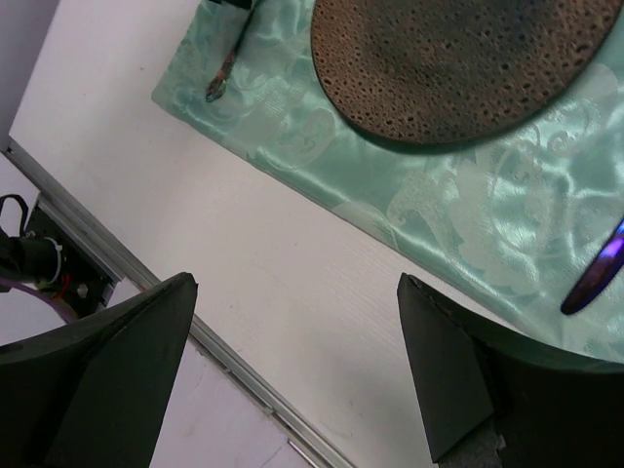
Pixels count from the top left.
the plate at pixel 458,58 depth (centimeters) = 31.6
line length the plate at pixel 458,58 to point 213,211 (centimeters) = 28.7
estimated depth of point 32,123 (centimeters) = 61.8
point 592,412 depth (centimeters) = 5.2
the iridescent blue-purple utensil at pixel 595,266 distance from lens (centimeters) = 26.8
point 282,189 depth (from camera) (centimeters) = 39.1
